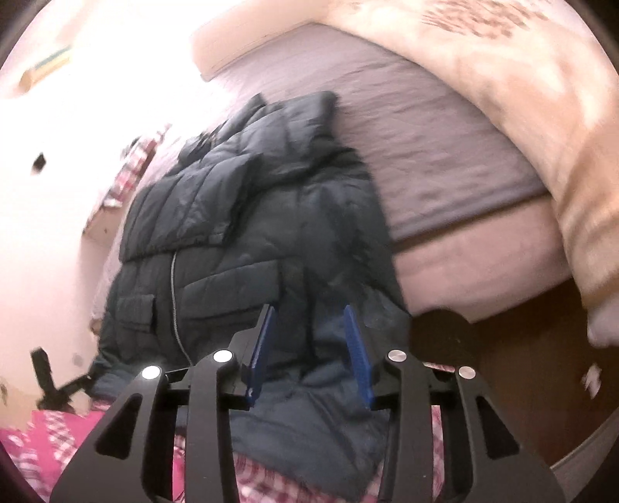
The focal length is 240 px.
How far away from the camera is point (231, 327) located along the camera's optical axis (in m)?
0.233

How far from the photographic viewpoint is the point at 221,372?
67 millimetres

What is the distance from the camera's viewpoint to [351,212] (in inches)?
8.74

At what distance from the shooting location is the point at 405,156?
25.7 centimetres

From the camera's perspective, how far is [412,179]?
0.783 ft

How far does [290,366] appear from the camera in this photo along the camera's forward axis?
201 millimetres

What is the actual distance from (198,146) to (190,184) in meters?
0.185

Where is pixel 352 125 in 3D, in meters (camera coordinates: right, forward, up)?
(0.068, 0.327, 0.199)

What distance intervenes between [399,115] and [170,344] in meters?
0.464

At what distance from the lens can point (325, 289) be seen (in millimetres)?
212

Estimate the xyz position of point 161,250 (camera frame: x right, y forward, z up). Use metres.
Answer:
(-0.232, 0.328, 0.007)

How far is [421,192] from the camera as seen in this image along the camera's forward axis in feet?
0.744

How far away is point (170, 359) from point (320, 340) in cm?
22.3

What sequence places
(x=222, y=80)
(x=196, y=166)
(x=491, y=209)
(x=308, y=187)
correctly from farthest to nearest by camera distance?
(x=222, y=80), (x=196, y=166), (x=308, y=187), (x=491, y=209)

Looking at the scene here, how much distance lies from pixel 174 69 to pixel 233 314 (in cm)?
310.6

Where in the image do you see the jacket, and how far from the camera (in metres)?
(252, 216), 0.272 metres

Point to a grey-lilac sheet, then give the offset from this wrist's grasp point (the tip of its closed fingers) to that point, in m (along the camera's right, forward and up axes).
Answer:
[444,163], offset (0.155, 0.099, 0.142)

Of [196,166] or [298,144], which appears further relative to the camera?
[196,166]

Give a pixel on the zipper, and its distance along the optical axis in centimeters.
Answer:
[174, 309], 27.7 centimeters

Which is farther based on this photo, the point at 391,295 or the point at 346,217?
the point at 346,217

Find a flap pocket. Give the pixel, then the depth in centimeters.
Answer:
(133,305), 31.8 centimeters
